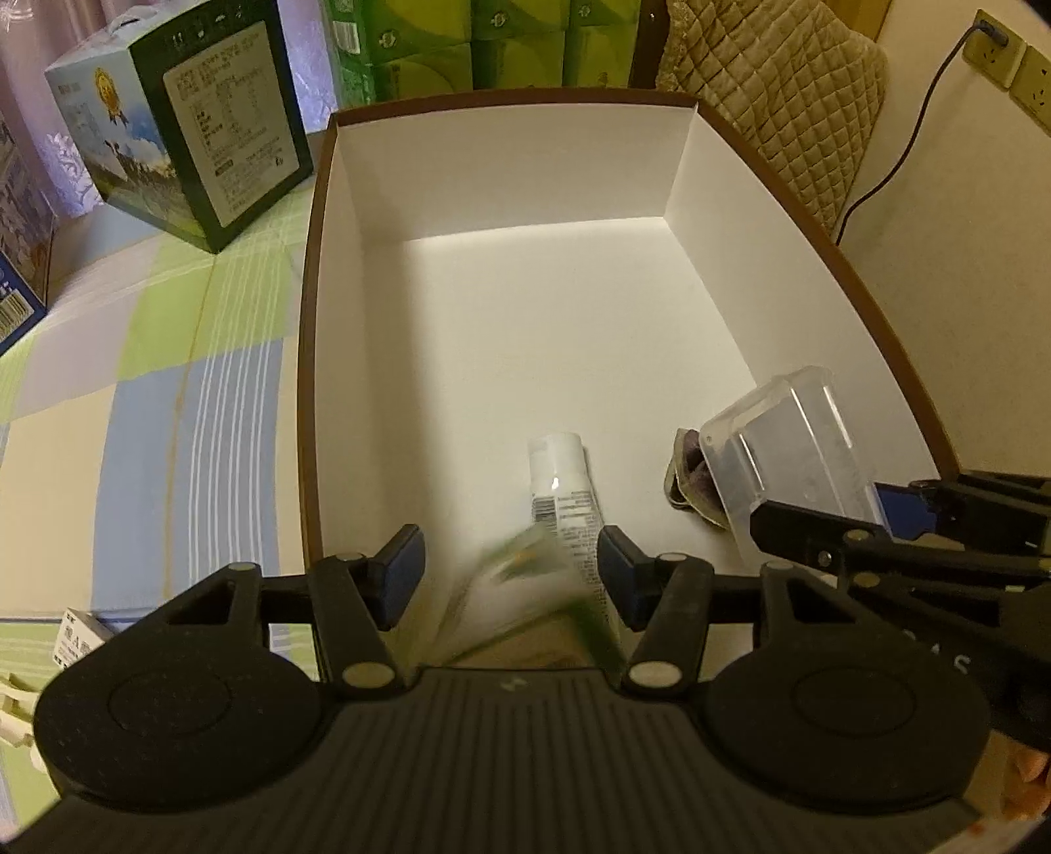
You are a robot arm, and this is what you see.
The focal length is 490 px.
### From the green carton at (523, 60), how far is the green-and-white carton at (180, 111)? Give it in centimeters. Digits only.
25.4

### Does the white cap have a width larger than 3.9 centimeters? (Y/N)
N

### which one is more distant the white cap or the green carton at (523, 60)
green carton

